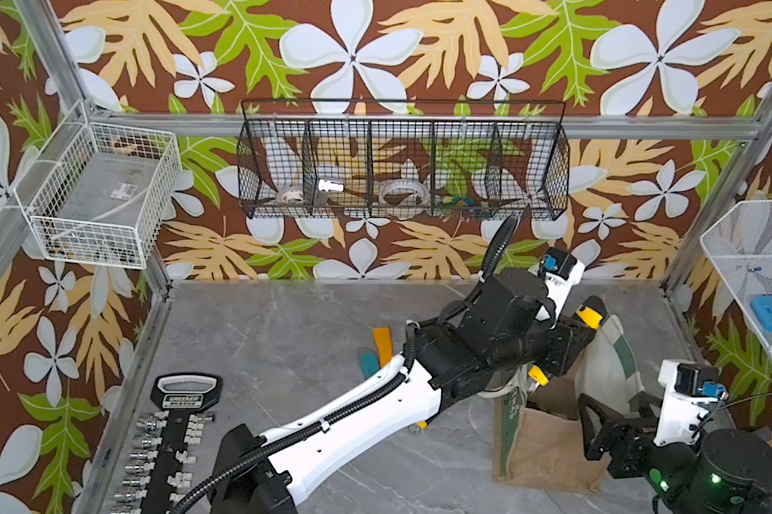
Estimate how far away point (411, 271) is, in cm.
125.3
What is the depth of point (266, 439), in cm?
49.4
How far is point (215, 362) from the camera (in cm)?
109.0
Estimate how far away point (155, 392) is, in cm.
102.3
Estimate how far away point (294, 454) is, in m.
0.486
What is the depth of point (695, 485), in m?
0.493
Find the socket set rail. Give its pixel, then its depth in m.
(177, 399), 1.013 m
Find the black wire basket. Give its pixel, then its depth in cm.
(446, 158), 97.9 cm
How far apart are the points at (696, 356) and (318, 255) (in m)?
0.862
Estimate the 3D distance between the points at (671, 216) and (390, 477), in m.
0.800
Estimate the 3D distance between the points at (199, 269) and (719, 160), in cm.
111.2
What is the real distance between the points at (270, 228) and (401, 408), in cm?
75.2
